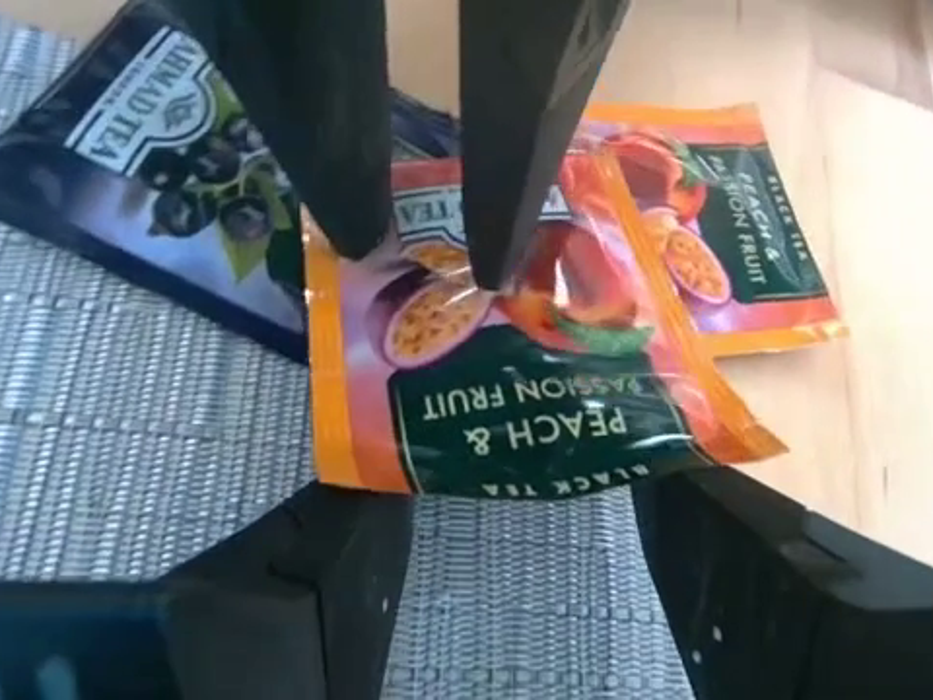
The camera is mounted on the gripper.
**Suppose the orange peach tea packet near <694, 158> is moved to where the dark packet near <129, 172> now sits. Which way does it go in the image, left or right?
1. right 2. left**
2. left

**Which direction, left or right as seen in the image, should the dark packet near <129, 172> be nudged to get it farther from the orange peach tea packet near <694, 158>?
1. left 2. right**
1. left

